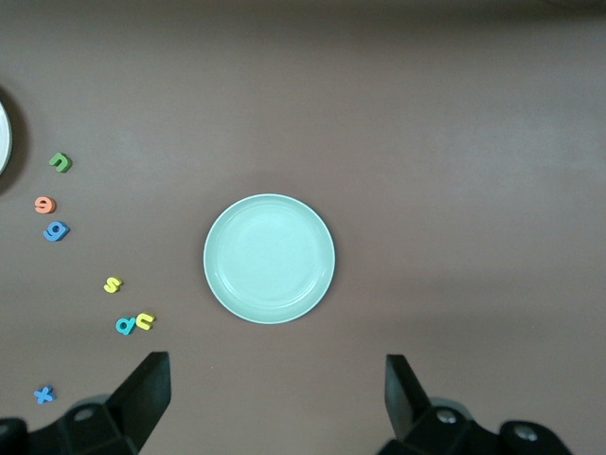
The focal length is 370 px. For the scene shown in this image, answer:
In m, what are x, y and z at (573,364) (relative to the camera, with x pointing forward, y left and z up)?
(0.603, -0.445, -0.225)

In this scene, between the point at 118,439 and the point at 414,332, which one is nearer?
the point at 118,439

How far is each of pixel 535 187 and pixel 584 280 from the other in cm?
17.5

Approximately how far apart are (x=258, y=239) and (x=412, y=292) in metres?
0.261

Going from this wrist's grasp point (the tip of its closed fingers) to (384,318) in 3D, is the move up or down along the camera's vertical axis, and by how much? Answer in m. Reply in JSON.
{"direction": "down", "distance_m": 0.085}

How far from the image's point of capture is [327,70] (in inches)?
22.04

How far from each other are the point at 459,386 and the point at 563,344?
186 millimetres

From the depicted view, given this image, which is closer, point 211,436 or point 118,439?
point 118,439

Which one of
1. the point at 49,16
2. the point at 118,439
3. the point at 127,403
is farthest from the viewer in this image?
the point at 49,16

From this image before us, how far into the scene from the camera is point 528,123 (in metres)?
0.572

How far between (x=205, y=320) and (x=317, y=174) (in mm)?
293

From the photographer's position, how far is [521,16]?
1.837 feet

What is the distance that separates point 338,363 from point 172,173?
1.315 ft

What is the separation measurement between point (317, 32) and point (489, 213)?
0.389 meters

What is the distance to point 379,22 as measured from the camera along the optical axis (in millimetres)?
556

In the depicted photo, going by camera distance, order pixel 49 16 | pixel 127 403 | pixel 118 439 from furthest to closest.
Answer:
pixel 49 16, pixel 127 403, pixel 118 439

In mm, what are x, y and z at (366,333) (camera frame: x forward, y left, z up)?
(592, -100, -168)

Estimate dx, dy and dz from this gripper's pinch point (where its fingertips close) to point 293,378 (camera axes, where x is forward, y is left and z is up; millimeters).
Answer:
(432, 9, -184)

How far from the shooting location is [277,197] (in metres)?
0.556

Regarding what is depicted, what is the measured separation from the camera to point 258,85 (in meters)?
0.559

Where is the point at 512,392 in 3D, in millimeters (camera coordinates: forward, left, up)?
(604, -345, -273)

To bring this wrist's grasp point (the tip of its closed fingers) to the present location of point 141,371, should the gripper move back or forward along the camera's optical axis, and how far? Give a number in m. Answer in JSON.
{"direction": "back", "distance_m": 0.033}

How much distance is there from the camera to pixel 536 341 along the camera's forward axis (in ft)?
1.965

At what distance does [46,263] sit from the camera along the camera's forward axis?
574mm

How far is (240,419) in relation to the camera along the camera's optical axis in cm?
60.0

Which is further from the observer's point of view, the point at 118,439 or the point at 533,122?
the point at 533,122

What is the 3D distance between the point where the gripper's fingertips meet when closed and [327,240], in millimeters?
402
